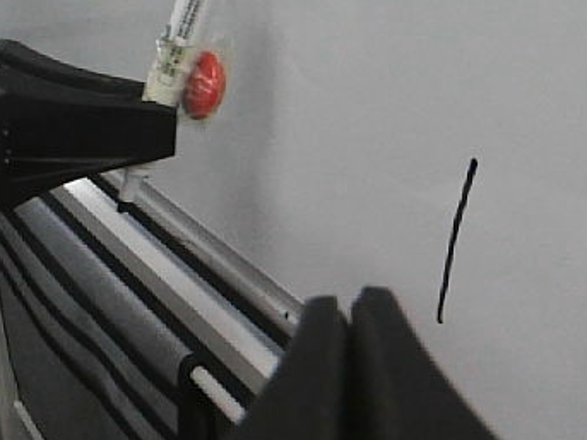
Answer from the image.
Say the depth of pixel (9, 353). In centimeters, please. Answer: 96.6 cm
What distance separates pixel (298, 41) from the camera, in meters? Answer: 0.346 m
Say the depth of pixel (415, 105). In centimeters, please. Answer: 29.8 cm
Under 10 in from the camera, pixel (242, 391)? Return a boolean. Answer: false
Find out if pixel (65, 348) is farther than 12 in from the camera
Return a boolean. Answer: true
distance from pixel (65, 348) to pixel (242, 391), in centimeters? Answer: 28.9 cm
